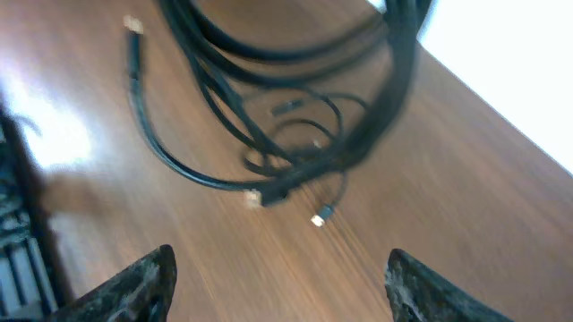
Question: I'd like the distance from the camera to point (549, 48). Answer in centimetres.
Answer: 44.2

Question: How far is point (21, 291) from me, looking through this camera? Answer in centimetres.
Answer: 35.1

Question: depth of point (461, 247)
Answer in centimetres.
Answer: 42.3

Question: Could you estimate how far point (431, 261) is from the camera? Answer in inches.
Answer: 16.2

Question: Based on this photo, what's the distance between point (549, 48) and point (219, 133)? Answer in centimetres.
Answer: 53.0

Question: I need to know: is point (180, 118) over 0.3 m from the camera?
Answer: yes

